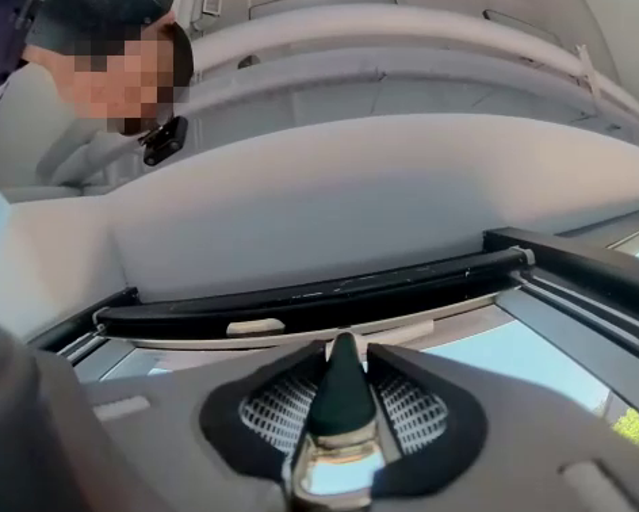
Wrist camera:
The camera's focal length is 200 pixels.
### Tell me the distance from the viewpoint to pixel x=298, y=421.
8.3 cm.

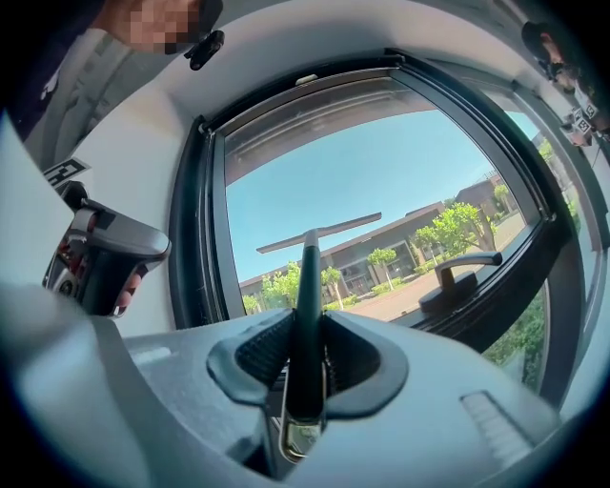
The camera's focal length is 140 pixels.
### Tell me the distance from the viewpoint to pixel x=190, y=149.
31.8 cm.

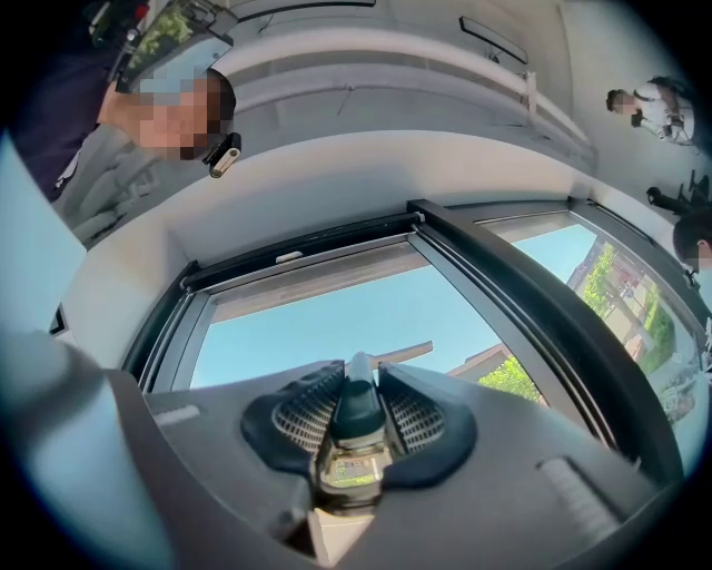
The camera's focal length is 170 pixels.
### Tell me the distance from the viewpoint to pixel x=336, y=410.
8.7 cm.

